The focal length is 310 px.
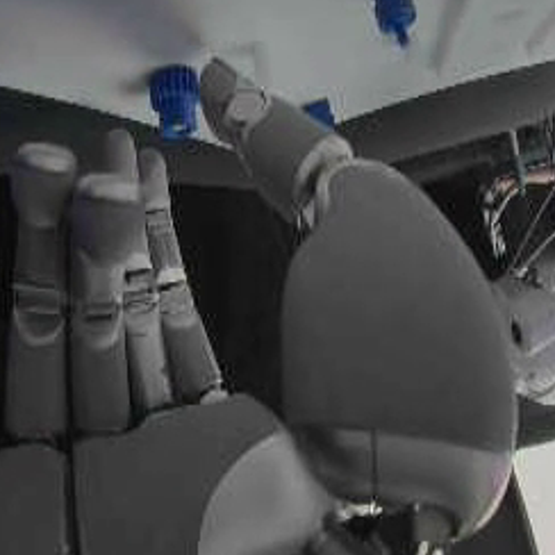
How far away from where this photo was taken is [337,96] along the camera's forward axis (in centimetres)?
18.6

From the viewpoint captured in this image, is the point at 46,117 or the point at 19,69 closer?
the point at 19,69

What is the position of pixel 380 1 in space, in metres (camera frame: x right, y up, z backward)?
(0.037, 0.070, -0.082)

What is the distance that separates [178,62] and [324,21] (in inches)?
2.37

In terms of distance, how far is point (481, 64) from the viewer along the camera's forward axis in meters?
0.166

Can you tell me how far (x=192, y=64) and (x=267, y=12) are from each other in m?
0.038

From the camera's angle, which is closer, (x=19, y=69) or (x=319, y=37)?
(x=19, y=69)

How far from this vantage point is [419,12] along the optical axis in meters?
0.105

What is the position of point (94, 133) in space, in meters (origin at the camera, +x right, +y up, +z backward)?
(-0.110, 0.068, -0.154)

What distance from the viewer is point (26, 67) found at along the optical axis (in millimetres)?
72

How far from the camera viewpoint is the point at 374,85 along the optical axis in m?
0.179

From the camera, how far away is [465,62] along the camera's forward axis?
0.519 ft

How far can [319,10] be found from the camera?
95 millimetres

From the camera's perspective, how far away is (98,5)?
0.063m

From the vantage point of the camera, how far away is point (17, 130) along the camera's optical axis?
11.6 centimetres

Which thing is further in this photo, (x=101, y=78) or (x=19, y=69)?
(x=101, y=78)

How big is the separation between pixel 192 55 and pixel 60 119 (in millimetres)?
83

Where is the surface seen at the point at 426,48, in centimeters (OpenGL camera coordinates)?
(8.5, 9.5, -13.9)

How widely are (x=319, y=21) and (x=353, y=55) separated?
41 millimetres

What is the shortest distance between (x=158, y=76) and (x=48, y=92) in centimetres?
4.7
